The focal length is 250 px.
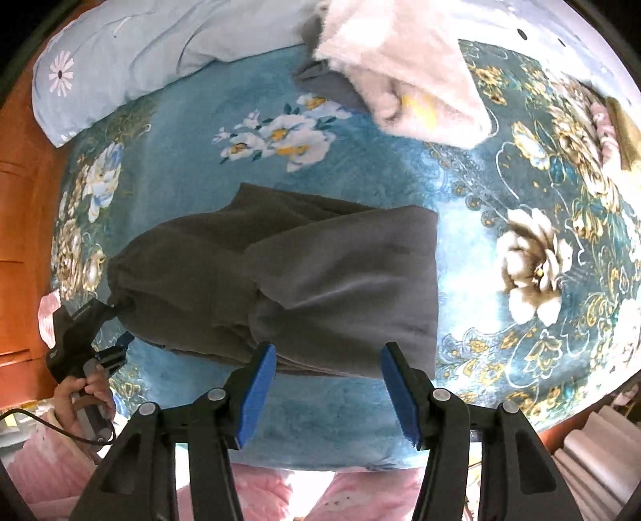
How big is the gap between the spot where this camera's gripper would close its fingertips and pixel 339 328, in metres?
0.121

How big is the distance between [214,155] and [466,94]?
371 mm

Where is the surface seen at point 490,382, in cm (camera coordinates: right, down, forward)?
(22.3, 14.4, 26.8)

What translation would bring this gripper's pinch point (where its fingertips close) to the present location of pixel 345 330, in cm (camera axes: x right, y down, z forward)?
(1.6, 1.7, 11.9)

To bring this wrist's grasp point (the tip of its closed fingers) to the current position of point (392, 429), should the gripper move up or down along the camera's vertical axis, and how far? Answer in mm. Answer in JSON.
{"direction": "down", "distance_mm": 166}

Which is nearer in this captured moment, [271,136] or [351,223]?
[351,223]

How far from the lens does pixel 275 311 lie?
260mm

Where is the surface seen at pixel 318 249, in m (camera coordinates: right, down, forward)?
(-0.010, -0.028, 0.243)

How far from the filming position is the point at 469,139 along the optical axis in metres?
0.242

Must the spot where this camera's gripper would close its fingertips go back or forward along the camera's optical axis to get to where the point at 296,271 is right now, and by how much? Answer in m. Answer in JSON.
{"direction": "forward", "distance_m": 0.114}

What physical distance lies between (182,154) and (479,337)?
0.532 metres

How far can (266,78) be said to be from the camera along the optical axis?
0.322m

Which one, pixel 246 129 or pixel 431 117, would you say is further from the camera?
pixel 246 129

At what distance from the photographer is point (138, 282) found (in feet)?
0.911

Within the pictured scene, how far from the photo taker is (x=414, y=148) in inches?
11.28

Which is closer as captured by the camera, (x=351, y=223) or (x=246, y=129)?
(x=351, y=223)

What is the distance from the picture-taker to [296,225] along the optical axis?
280 mm

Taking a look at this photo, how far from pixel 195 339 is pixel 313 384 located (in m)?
0.160

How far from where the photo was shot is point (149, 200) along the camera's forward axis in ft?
1.102

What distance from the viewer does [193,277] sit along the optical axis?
279mm

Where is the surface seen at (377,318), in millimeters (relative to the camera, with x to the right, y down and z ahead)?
(50, 42, 249)

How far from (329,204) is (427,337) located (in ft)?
0.624

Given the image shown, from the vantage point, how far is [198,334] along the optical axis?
0.275 metres

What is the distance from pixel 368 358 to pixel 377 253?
10.7 cm

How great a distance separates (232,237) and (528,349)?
435mm
